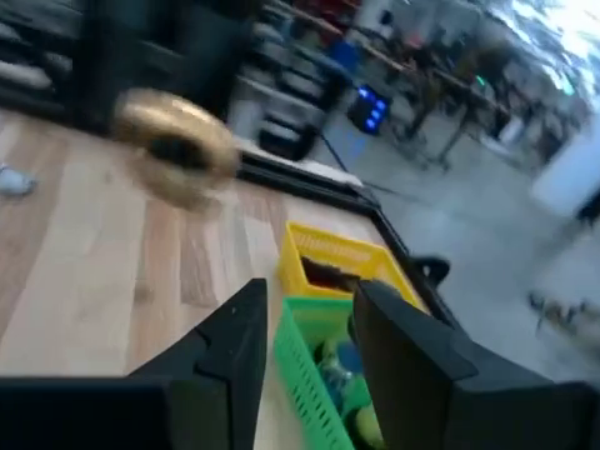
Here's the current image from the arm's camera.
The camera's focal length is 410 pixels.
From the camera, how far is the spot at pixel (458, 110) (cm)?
519.3 cm
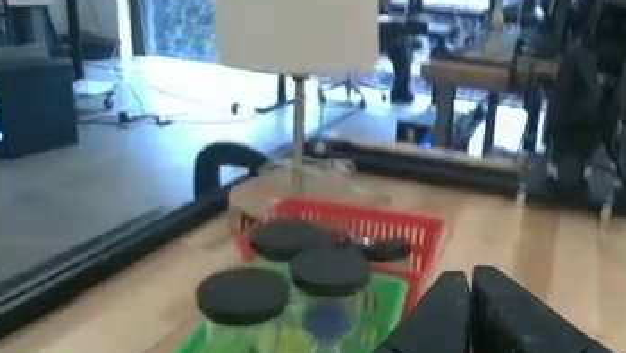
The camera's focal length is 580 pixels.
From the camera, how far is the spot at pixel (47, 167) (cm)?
345.4 cm
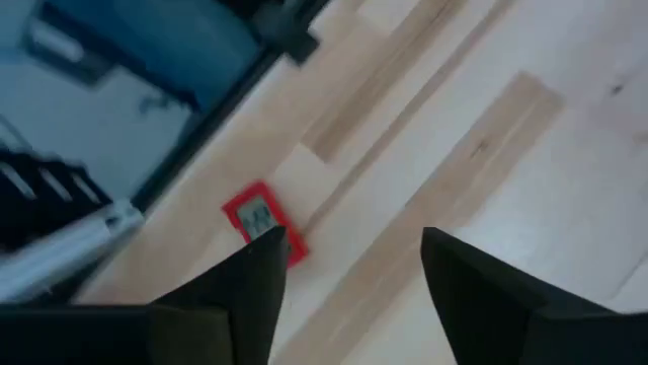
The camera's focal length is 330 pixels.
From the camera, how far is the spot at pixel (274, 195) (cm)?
23.9 cm
